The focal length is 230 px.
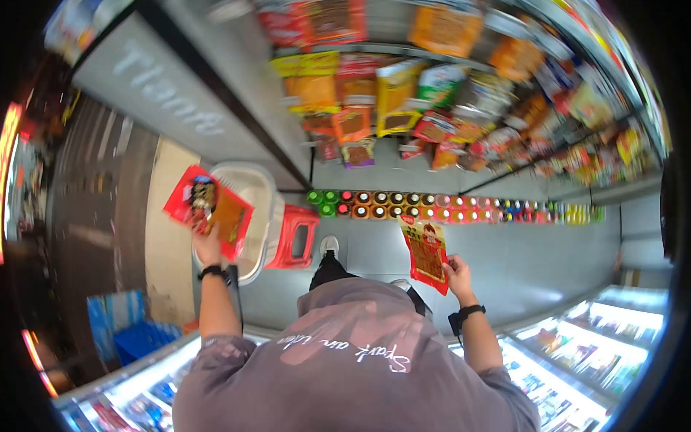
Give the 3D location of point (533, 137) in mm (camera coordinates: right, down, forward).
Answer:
(896, -361, 734)

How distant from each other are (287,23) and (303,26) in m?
0.059

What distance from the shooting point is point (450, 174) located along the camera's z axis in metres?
1.236

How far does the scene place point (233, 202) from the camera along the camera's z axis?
0.630 m

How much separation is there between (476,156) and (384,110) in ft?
2.642

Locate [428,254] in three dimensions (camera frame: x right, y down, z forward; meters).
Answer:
(0.247, 0.115, 0.630)

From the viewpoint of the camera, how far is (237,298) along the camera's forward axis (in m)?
0.481

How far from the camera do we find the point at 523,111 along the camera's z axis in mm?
601

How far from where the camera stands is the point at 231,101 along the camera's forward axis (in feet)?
1.238

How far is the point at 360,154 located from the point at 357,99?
0.754 m

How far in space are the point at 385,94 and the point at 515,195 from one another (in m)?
1.211

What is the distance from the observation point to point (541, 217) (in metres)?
1.248

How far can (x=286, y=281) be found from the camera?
1552 mm

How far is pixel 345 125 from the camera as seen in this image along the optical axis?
3.114 ft

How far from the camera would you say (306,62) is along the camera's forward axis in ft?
1.898

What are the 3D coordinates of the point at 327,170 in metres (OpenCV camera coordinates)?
(-0.107, -0.265, 1.295)

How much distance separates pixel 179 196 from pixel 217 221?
132 millimetres
